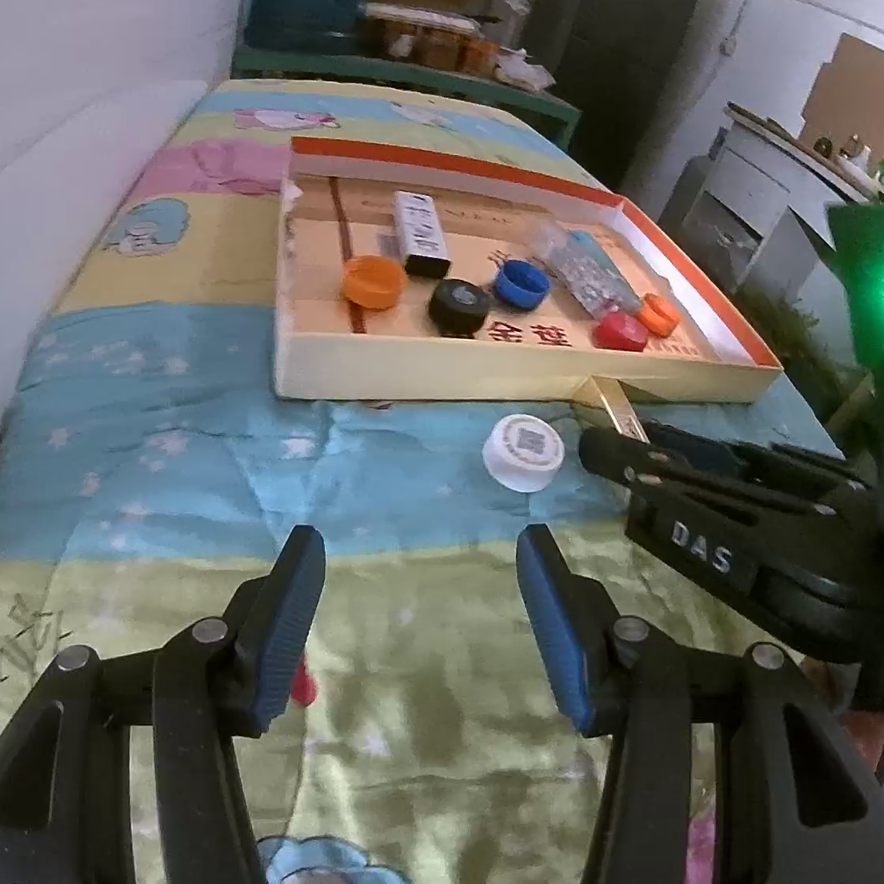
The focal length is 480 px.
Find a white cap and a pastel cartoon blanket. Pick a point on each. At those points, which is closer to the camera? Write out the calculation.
White cap: pixel (523, 452), depth ~ 17.4 cm
Pastel cartoon blanket: pixel (152, 477), depth ~ 14.1 cm
Comparison: 14.1 < 17.4
Closer to the camera: pastel cartoon blanket
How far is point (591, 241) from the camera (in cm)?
31.8
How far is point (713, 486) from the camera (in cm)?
11.8
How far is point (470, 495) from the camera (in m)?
0.17
